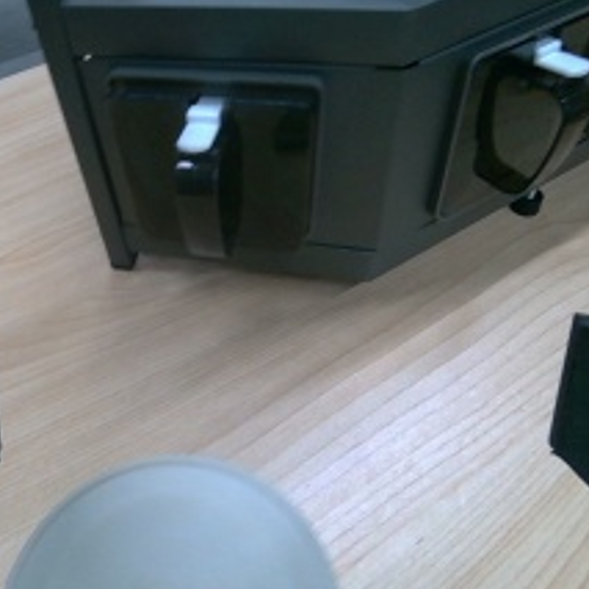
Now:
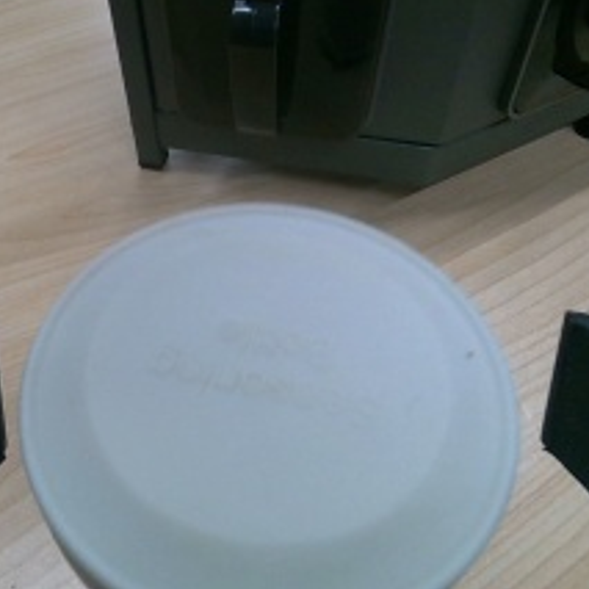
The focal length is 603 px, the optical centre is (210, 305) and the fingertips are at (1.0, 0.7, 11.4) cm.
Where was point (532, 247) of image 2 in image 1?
[469, 330]
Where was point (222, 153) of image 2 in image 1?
[185, 255]
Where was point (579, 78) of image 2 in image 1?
[499, 181]
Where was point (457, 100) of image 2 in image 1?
[387, 214]
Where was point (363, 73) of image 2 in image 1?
[301, 195]
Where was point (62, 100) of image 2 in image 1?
[38, 201]
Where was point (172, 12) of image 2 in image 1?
[125, 150]
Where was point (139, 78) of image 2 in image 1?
[104, 197]
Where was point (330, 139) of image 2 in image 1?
[277, 249]
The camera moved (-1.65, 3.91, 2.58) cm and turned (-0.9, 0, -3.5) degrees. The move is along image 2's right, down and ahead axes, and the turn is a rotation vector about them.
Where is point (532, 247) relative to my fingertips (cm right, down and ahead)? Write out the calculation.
In image 1: (469, 330)
Lens distortion: small
With the camera's turn undone = (469, 330) rotated by (0.9, 0, 3.5) degrees = (467, 336)
Parallax in y = 336 - 247 = 89 px
Pixels from centre = 336 - 305 = 31 px
Depth = (focal length · move down - pixels from centre · move ahead) / parallax = (603 · 3.91 - 31 · 2.58) / 89 = (2357.73 - 79.98) / 89 = 2277.75 / 89 = 25.6 cm
Right of the camera = (x - centre x) · depth / focal length = (532 - 210) · 25.6 / 603 = 13.7 cm
Down from the camera = (y - centre y) · depth / focal length = (247 - 305) · 25.6 / 603 = -2.5 cm
Offset = (right, down, depth) - fingertips = (13.7, -2.5, 25.6) - (1.0, 0.7, 11.4) = (12.7, -3.2, 14.2) cm
Is that point where the fingertips would close? no
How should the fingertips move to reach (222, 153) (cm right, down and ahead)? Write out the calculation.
In image 1: (185, 255)
Lens distortion: small
With the camera's turn undone = (185, 255) rotated by (0.9, 0, 3.5) degrees = (188, 244)
Parallax in y = 244 - 153 = 91 px
Pixels from centre = 244 - 305 = -61 px
Depth = (focal length · move down - pixels from centre · move ahead) / parallax = (603 · 3.91 - (-61) · 2.58) / 91 = (2357.73 - (-157.38)) / 91 = 2515.11 / 91 = 27.6 cm
Right of the camera = (x - centre x) · depth / focal length = (222 - 210) · 27.6 / 603 = 0.5 cm
Down from the camera = (y - centre y) · depth / focal length = (153 - 305) · 27.6 / 603 = -7.0 cm
Offset = (right, down, depth) - fingertips = (0.5, -7.0, 27.6) - (1.0, 0.7, 11.4) = (-0.5, -7.7, 16.2) cm
Is that point where the fingertips would close? no
